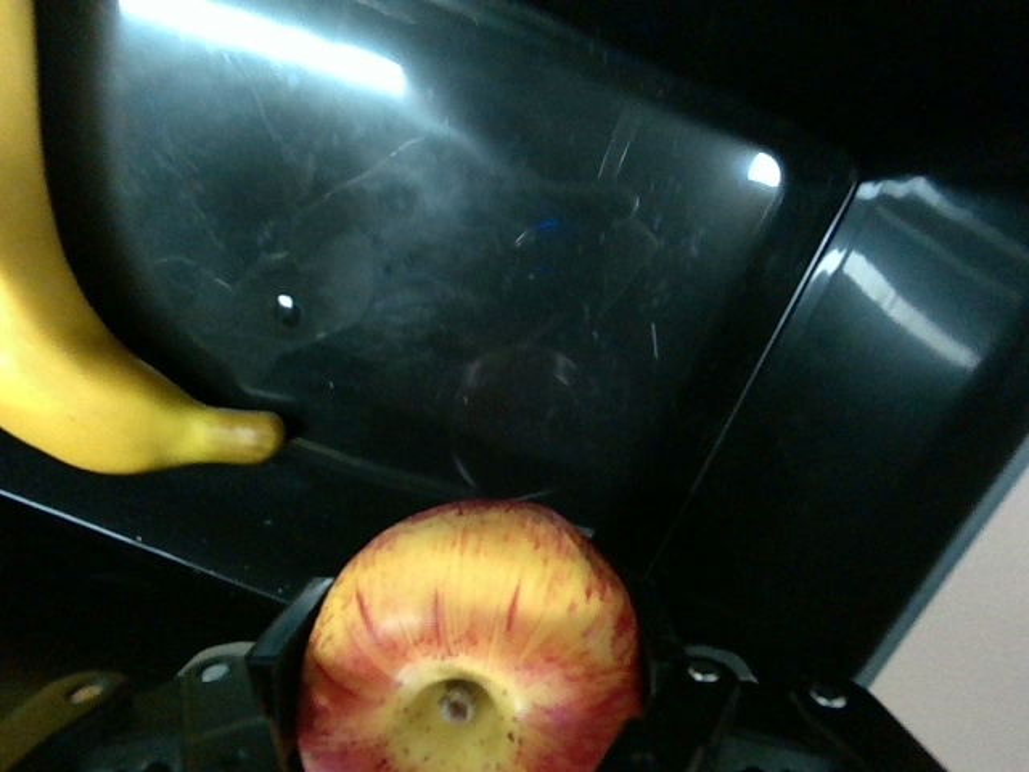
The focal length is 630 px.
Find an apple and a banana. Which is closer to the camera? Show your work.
Apple: at (473, 644), depth ~ 11.6 cm
Banana: at (81, 401), depth ~ 17.9 cm
Compare the depths: 11.6 < 17.9
Closer to the camera: apple
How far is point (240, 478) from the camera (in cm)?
22.1
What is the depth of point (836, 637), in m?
0.14
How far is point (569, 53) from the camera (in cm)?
17.6
